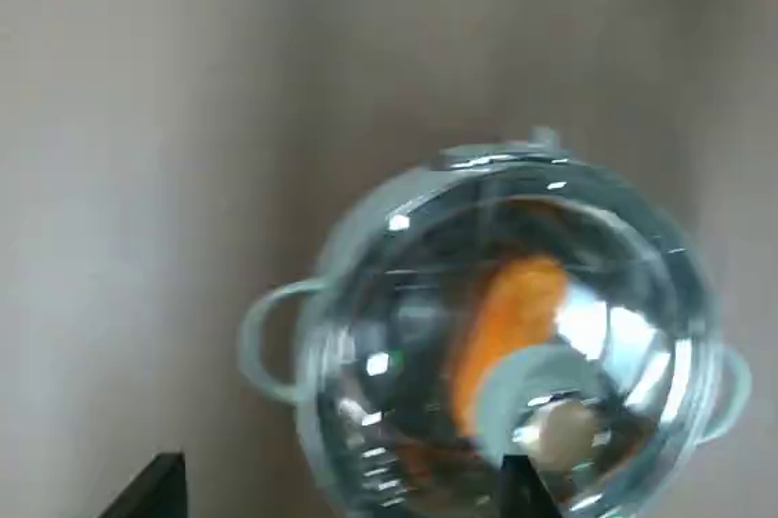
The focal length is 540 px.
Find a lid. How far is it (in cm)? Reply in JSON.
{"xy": [521, 310], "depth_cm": 35.5}
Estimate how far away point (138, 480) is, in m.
0.12
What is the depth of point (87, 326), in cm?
40.4
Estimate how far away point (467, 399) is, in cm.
34.9
